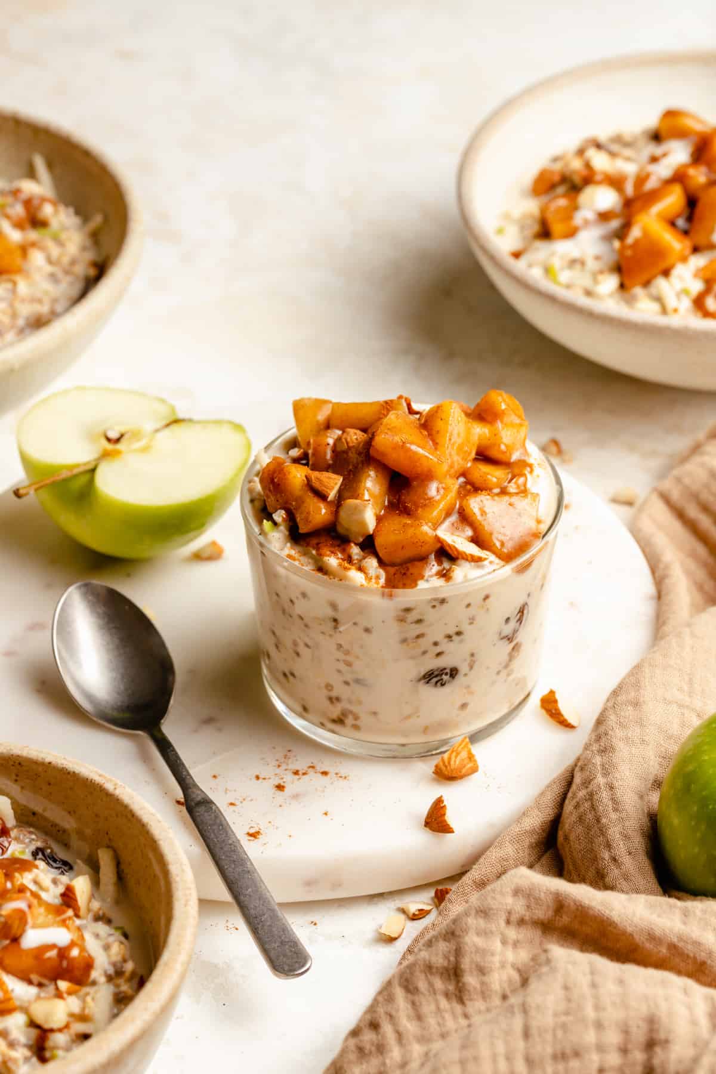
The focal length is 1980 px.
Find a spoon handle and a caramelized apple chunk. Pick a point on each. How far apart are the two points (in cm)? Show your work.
Spoon handle: at (237, 871), depth ≈ 54.8 cm
Caramelized apple chunk: at (502, 521), depth ≈ 56.6 cm
Difference across the image ≈ 12.3 cm
Depth difference = 56.6 − 54.8 = 1.8 cm
Distance = √(difference across the image² + depth difference²) = √(12.3² + 1.8²) = 12.4 cm
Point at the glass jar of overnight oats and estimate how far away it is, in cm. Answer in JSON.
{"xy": [396, 633], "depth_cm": 55.9}
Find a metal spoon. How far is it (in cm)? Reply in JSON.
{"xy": [139, 701], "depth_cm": 61.0}
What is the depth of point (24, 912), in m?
0.495
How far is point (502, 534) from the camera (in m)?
0.564
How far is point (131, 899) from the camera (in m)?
0.529
